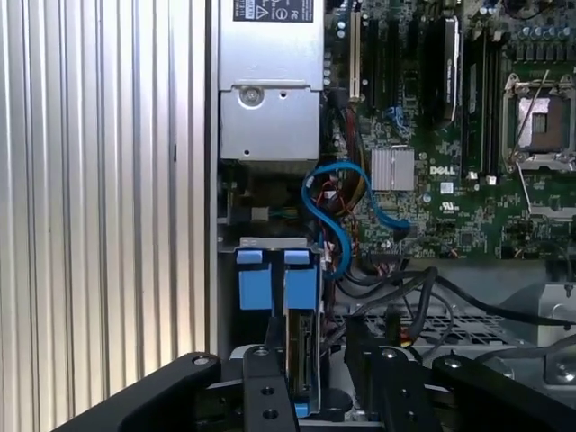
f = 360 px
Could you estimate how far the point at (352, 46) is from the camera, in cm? I'd estimate 35.4 cm.
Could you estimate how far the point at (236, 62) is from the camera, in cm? I'd estimate 22.0 cm.
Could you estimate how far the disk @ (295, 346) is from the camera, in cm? I'd estimate 24.3 cm.
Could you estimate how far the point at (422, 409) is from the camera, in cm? I'd estimate 8.2 cm.
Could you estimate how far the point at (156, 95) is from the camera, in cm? I'd estimate 38.7 cm.
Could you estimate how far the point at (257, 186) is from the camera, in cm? I'd estimate 36.6 cm.
